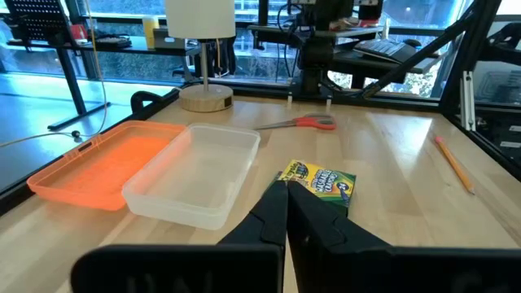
distance gripper fingertips→the yellow-green crayon box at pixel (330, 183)?

26.0cm

